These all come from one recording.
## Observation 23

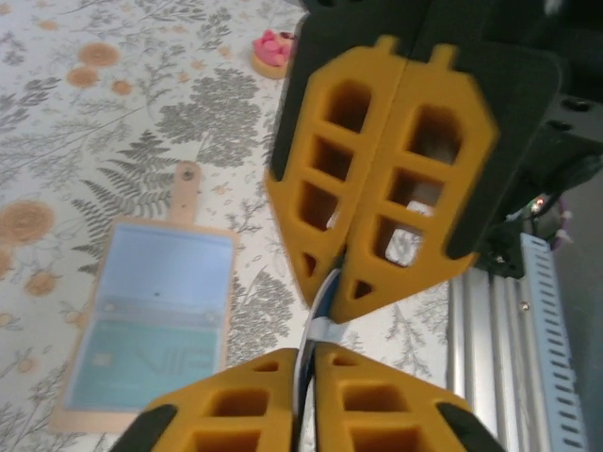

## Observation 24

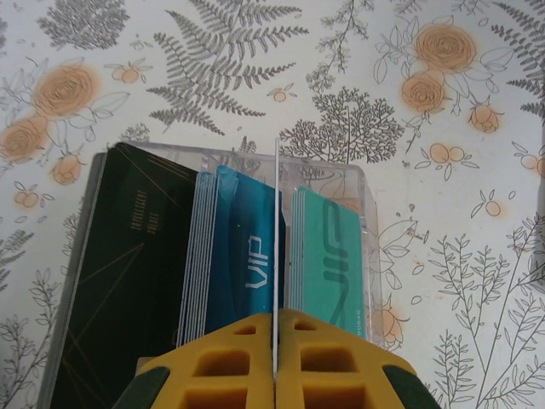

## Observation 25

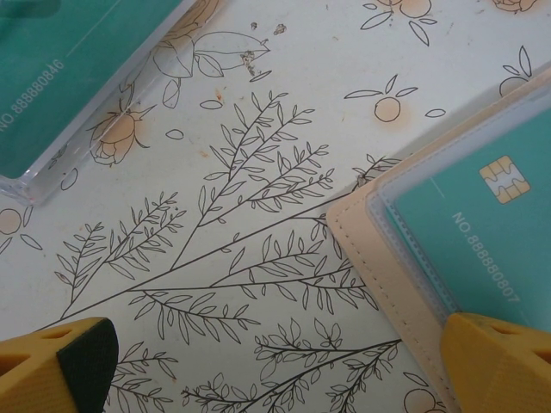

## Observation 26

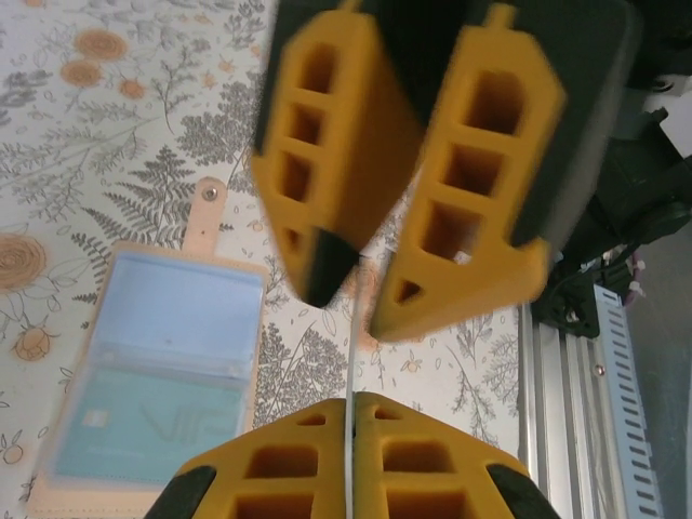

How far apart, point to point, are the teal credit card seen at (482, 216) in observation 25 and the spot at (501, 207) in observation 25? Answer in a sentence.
The segment joining the teal credit card seen at (482, 216) in observation 25 and the spot at (501, 207) in observation 25 has a length of 0.6 centimeters.
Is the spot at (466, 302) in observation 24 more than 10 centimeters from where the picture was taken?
yes
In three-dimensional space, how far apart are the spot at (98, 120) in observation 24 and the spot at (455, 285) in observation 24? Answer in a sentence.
The actual distance between the spot at (98, 120) in observation 24 and the spot at (455, 285) in observation 24 is close to 22.8 centimeters.
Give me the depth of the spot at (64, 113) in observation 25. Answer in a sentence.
The distance from the camera to the spot at (64, 113) in observation 25 is 10.6 centimeters.
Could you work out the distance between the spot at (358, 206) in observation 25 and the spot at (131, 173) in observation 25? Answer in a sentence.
The spot at (358, 206) in observation 25 and the spot at (131, 173) in observation 25 sit about 7.5 centimeters from each other.
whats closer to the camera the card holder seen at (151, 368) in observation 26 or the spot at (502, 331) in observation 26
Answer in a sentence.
Of the card holder seen at (151, 368) in observation 26 and the spot at (502, 331) in observation 26, the shallower in depth is the card holder seen at (151, 368) in observation 26.
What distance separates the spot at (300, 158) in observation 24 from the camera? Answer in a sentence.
The spot at (300, 158) in observation 24 is at a depth of 19.8 centimeters.
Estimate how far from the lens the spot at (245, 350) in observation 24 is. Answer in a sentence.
The depth of the spot at (245, 350) in observation 24 is 7.0 centimeters.
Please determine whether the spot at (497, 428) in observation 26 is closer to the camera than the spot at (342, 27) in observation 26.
no
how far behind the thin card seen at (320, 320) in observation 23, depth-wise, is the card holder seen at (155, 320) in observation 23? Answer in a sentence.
The additional distance from the camera to the card holder seen at (155, 320) in observation 23, beyond the thin card seen at (320, 320) in observation 23, is 18.5 centimeters.
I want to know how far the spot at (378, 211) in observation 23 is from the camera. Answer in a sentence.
The scene depth at the spot at (378, 211) in observation 23 is 8.0 centimeters.
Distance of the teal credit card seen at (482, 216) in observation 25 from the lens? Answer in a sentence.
The teal credit card seen at (482, 216) in observation 25 is at a depth of 9.4 centimeters.
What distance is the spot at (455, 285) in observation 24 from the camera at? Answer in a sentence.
The spot at (455, 285) in observation 24 appears at a camera distance of 17.3 centimeters.
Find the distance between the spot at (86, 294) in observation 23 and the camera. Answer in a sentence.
Seen from the camera, the spot at (86, 294) in observation 23 lies at a depth of 27.6 centimeters.
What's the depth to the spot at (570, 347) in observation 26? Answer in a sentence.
The picture puts the spot at (570, 347) in observation 26 at a depth of 38.6 centimeters.
